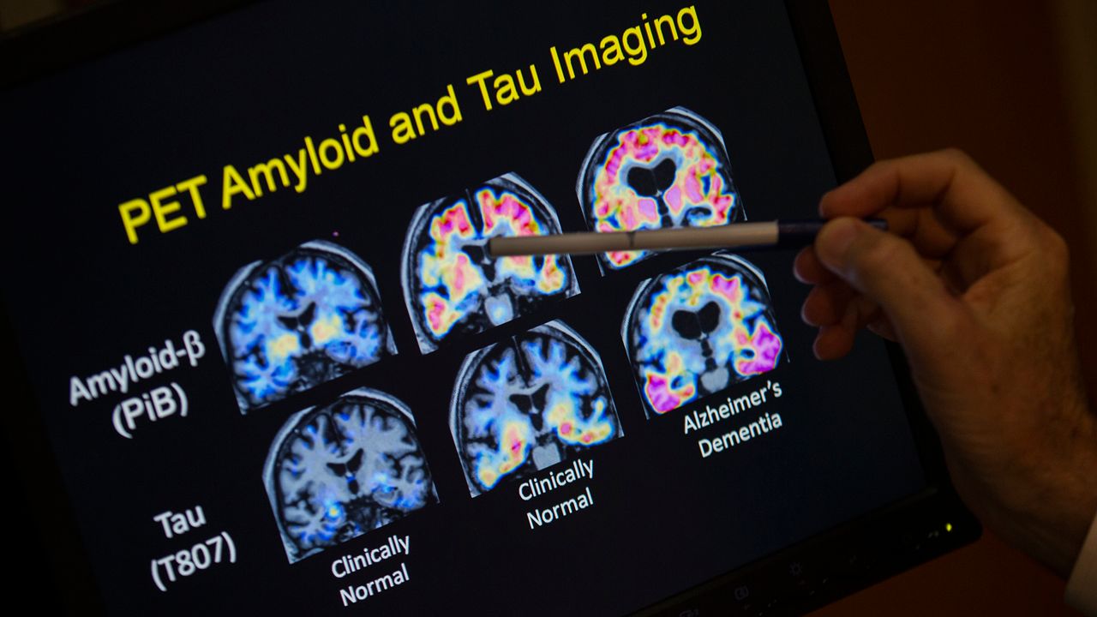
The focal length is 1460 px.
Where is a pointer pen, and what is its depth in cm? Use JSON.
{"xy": [668, 238], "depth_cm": 53.1}
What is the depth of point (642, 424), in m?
0.573
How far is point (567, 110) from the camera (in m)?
0.565
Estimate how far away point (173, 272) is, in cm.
53.2
